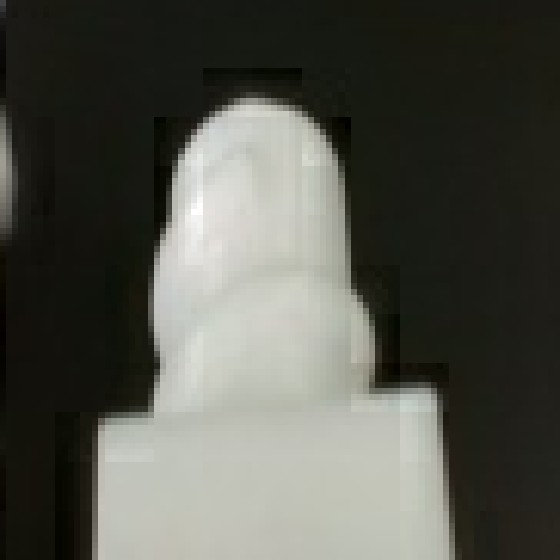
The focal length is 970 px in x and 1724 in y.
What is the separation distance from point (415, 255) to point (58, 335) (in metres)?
0.075

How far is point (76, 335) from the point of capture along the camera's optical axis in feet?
0.650

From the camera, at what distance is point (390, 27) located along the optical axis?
22.7cm

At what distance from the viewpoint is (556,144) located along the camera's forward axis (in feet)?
0.713

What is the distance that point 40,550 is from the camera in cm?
18.2

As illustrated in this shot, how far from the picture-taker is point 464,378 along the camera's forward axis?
197mm

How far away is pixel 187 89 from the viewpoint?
0.220 metres

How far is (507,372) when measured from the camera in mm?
198

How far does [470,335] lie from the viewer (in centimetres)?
20.0

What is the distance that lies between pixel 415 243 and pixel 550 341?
0.029 metres

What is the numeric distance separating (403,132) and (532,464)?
0.170 feet

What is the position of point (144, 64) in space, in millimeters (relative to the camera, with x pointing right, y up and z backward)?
(-31, 28, -223)

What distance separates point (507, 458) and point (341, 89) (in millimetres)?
61

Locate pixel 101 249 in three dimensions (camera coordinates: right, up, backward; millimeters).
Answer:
(-38, 4, -206)

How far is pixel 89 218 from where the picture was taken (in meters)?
0.208

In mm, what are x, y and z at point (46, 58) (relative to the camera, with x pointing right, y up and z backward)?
(-54, 29, -222)

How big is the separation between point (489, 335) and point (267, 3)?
0.069 m

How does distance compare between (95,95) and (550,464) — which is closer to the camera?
(550,464)
